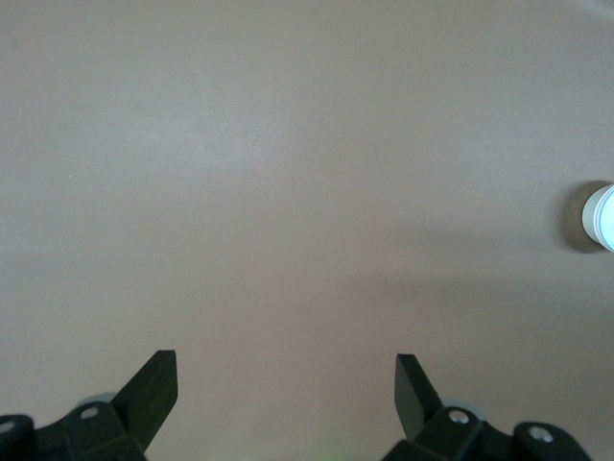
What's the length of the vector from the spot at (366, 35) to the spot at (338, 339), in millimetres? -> 506
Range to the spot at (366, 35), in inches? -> 23.0
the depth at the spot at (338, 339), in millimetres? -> 653
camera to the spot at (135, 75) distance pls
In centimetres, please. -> 60.9
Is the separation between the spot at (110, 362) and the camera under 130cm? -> Yes.
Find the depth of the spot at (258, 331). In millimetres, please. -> 658
